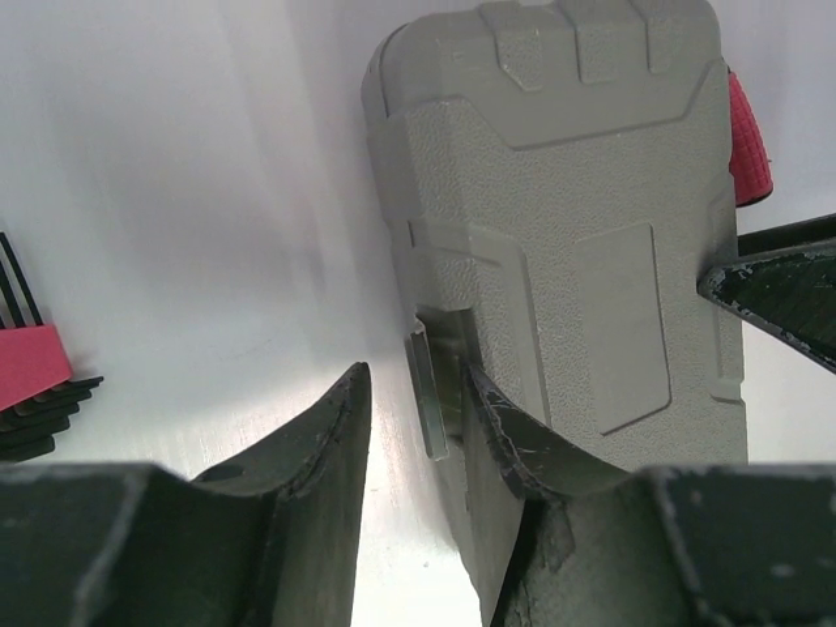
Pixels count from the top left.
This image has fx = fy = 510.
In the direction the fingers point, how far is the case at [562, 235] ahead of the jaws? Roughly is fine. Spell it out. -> Four centimetres
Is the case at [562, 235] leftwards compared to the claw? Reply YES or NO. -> NO
